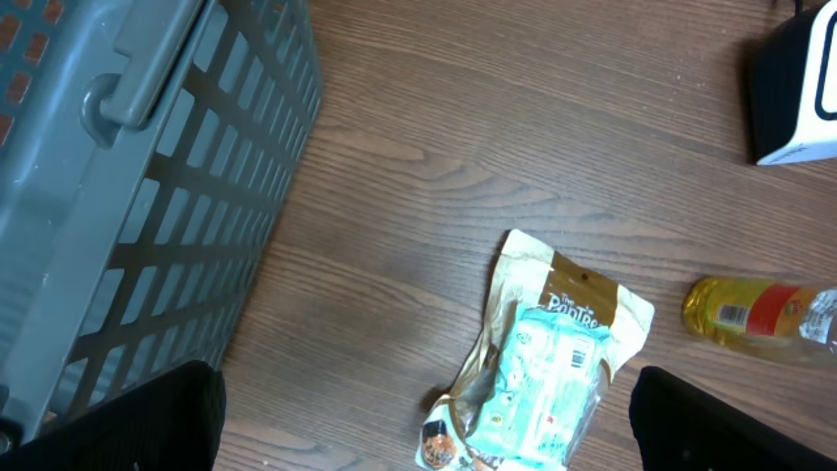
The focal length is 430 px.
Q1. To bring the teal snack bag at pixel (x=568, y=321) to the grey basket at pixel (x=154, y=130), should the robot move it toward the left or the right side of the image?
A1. left

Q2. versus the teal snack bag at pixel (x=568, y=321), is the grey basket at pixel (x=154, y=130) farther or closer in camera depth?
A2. closer

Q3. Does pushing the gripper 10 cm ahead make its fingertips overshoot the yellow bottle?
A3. no

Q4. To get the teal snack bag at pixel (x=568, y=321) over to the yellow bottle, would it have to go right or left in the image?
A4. right

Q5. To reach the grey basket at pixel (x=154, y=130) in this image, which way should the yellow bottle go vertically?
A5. up

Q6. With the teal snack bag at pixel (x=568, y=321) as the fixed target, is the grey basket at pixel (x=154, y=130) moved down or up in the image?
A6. down

